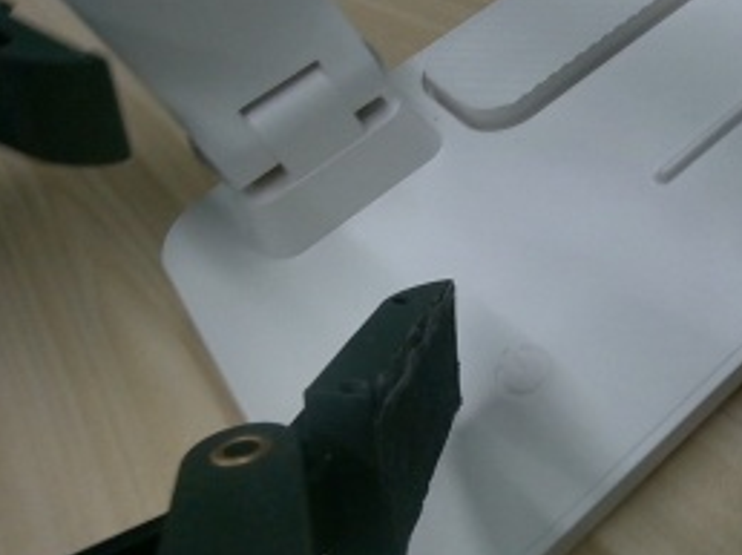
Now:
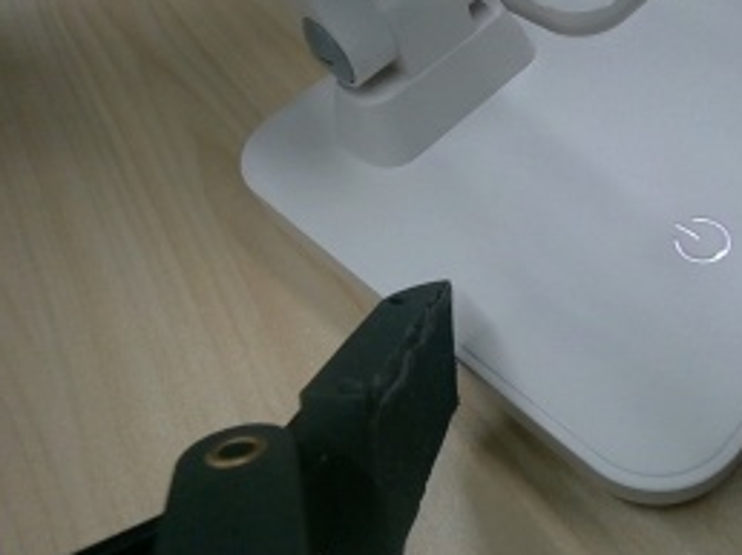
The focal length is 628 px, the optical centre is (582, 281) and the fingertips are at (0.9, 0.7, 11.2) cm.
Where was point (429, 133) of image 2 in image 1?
[323, 225]
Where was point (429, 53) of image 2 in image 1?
[315, 157]
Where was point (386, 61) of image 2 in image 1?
[269, 167]
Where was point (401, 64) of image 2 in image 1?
[285, 168]
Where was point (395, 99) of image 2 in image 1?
[282, 198]
